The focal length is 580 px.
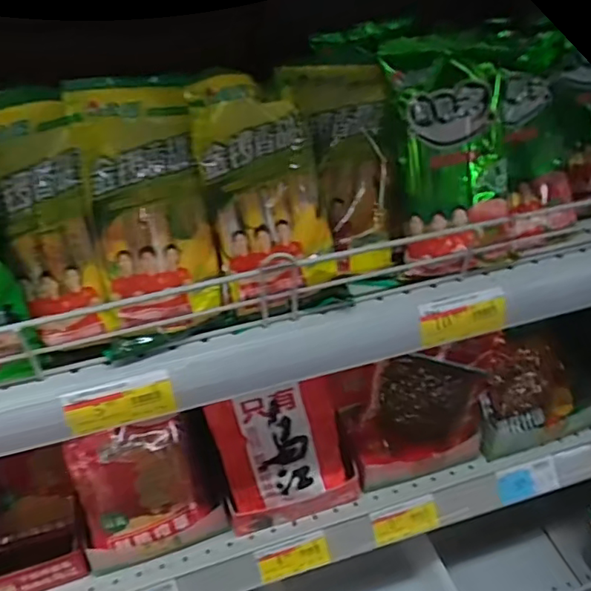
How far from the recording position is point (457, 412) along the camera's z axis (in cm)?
70.5

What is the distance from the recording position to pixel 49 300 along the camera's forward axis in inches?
16.59

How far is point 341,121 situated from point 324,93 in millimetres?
34

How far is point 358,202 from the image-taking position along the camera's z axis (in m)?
0.490

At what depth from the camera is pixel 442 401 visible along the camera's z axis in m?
0.696

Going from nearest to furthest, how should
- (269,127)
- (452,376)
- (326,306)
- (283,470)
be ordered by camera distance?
1. (269,127)
2. (326,306)
3. (283,470)
4. (452,376)

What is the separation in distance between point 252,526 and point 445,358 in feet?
0.974

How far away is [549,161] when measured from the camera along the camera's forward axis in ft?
1.724

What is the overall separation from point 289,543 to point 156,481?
0.174 m

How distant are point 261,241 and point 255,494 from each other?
0.325 meters

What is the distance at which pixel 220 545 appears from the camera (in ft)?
2.129

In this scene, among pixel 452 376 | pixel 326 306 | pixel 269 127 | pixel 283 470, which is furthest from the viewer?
pixel 452 376

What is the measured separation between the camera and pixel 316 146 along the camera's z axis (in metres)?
0.483

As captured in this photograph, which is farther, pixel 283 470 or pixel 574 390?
pixel 574 390

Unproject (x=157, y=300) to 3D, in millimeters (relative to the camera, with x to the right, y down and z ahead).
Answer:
(-104, 4, 436)

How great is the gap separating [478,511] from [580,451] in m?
0.152

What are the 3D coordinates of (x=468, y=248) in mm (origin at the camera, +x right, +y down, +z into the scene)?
(150, -41, 502)

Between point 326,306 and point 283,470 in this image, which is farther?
point 283,470

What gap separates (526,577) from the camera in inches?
33.98

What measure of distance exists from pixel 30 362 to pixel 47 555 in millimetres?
295

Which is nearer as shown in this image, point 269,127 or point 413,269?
point 269,127

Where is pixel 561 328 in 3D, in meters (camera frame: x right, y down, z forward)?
(0.322, 0.040, 0.699)

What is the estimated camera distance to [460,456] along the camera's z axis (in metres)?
0.711
